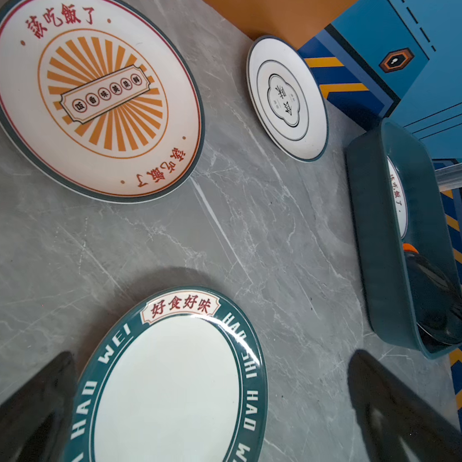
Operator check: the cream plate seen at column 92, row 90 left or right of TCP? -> Aligning the TCP with the cream plate seen at column 92, row 90 requires a shift to the left.
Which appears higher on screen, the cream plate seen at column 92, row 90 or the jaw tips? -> In the 2D image, the cream plate seen at column 92, row 90 appears higher than the jaw tips.
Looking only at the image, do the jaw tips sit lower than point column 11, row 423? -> No.
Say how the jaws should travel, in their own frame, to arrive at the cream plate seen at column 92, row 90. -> In the end effector's own frame, reaching the cream plate seen at column 92, row 90 takes a move of 4.1 inches left, 2.5 inches up and 7.6 inches forward.
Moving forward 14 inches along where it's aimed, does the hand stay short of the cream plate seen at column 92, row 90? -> No
